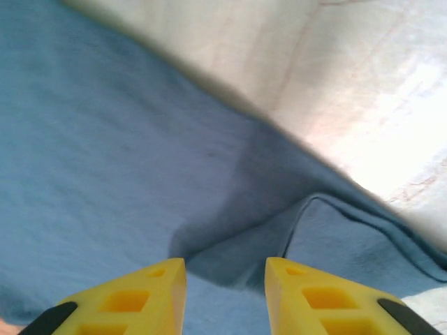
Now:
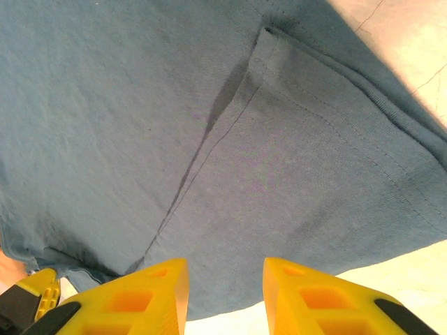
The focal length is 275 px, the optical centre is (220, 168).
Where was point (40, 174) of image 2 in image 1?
[27, 251]
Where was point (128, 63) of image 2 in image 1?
[97, 166]
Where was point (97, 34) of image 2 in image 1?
[61, 145]
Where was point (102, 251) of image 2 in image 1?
hidden
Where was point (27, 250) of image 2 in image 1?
[26, 314]
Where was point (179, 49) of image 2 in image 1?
[143, 156]
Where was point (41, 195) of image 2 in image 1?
[32, 267]
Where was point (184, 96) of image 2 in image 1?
[156, 190]
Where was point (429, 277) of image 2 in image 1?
hidden
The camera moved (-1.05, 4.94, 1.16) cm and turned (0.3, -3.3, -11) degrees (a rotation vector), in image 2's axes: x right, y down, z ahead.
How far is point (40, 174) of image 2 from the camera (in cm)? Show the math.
Same point in image 1: (27, 251)
Lens distortion: small
Corrected for the turn = (27, 251) rotated by (-0.3, 3.3, 11) degrees = (38, 214)
Disparity in y = 214 − 174 = 40 px
Pixels from centre = 214 − 168 = 46 px
Depth = (focal length × move down − pixels from centre × move ahead) / disparity = (275 × 4.94 − 46 × 1.16) / 40 = (1358.5 − 53.36) / 40 = 1305.14 / 40 = 32.6 cm
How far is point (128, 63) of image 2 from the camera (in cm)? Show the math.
Same point in image 1: (97, 166)
Lens distortion: small
Corrected for the turn = (97, 166) rotated by (-0.3, 3.3, 11) degrees = (118, 146)
Disparity in y = 146 − 63 = 83 px
Pixels from centre = 146 − 168 = -22 px
Depth = (focal length × move down − pixels from centre × move ahead) / disparity = (275 × 4.94 − (-22) × 1.16) / 83 = (1358.5 − (-25.52)) / 83 = 1384.02 / 83 = 16.7 cm
